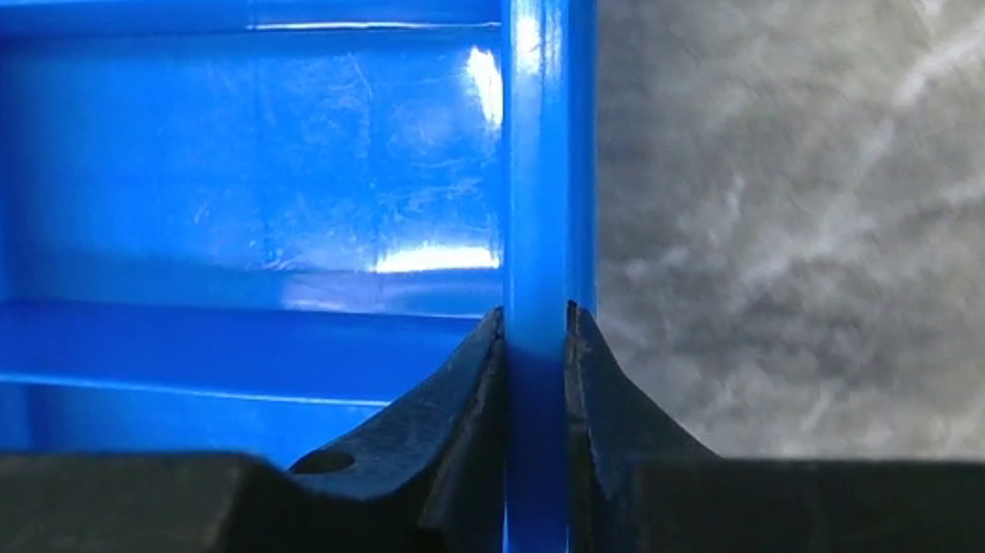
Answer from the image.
- forward reach from fingertips to the blue tray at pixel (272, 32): 90 mm
- the blue tray lateral side relative to the gripper: Left
